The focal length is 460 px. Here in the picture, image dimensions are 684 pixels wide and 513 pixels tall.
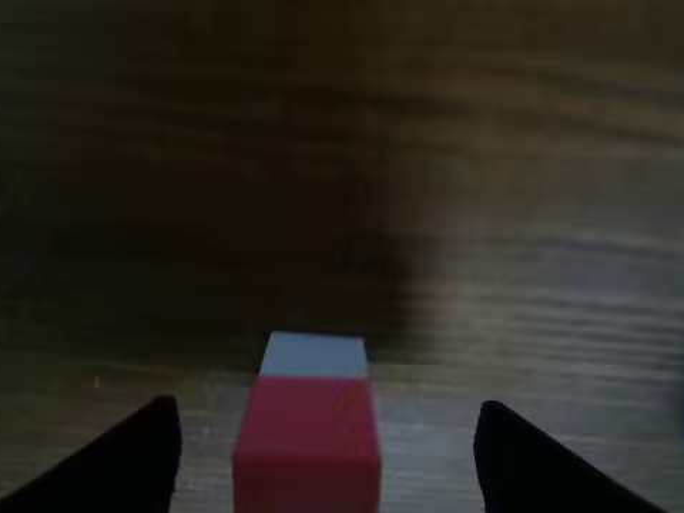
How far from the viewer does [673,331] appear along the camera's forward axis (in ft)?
0.43

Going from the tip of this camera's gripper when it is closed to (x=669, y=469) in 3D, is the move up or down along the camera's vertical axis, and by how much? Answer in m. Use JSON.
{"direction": "down", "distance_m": 0.029}

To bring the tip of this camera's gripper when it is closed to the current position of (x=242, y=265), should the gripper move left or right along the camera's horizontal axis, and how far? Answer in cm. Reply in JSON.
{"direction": "left", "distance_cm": 2.3}

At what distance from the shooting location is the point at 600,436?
0.460 feet

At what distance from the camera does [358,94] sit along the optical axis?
11.4 centimetres

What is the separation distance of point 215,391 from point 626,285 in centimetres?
11.9

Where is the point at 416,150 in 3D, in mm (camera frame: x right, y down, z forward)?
(19, -27, 118)

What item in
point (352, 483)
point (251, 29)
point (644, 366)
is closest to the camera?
point (352, 483)

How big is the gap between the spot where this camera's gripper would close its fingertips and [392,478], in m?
0.06

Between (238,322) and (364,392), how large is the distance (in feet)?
0.15

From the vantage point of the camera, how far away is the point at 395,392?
0.14 meters

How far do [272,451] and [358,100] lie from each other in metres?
0.08

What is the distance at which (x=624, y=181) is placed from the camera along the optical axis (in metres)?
0.12

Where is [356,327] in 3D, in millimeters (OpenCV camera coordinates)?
(4, 20, 129)

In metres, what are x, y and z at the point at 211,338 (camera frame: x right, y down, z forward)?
(-0.037, 0.023, 0.129)

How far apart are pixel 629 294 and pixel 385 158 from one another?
3.03 inches

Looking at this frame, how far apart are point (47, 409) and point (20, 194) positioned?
0.06 meters

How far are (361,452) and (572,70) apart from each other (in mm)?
101

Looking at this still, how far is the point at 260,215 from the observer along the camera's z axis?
121mm

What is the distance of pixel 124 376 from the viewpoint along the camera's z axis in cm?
13.1

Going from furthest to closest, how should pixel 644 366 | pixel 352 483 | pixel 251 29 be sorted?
pixel 644 366
pixel 251 29
pixel 352 483

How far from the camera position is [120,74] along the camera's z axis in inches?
4.38

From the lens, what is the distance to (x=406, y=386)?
0.13m

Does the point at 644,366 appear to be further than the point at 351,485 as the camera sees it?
Yes

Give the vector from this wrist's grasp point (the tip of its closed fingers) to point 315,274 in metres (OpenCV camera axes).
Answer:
(-0.003, -0.031, 0.029)

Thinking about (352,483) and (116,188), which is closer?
(352,483)

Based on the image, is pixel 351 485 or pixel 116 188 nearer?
pixel 351 485
